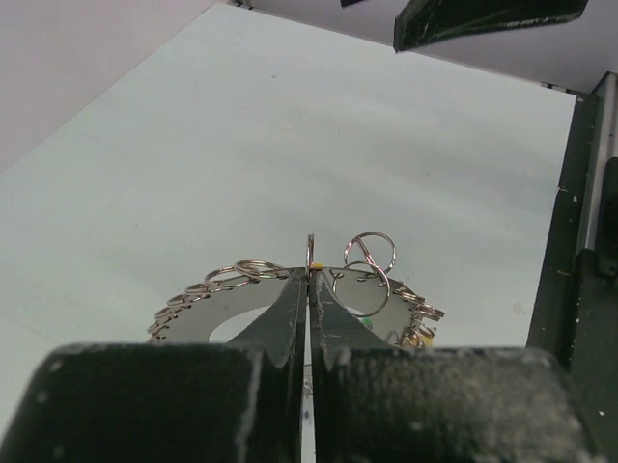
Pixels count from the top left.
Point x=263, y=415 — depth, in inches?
around 1.7 inches
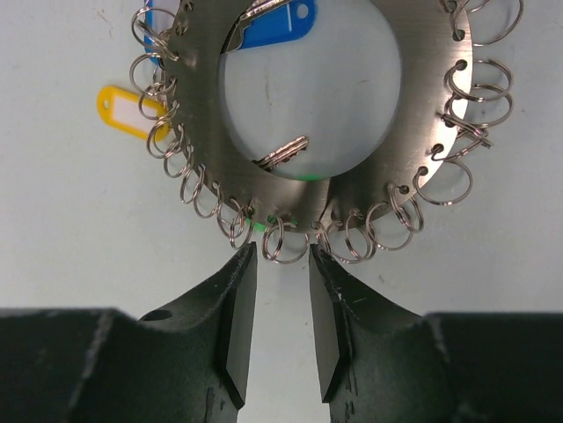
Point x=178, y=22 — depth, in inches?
around 6.6 inches
